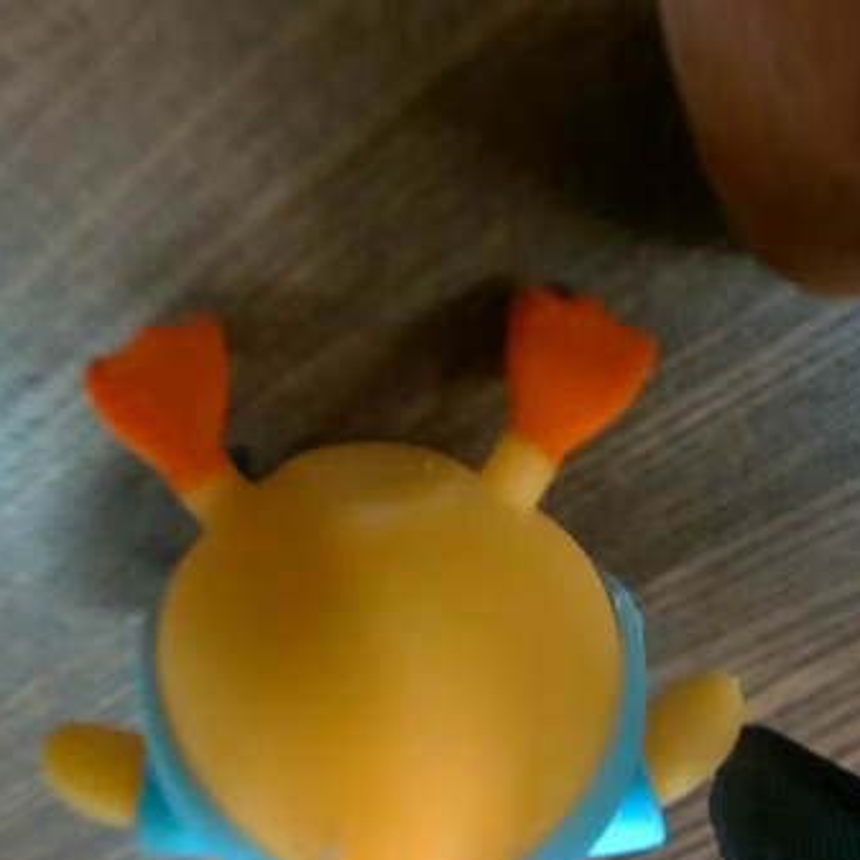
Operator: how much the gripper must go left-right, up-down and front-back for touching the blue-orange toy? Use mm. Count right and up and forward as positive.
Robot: (+8, +21, -20)
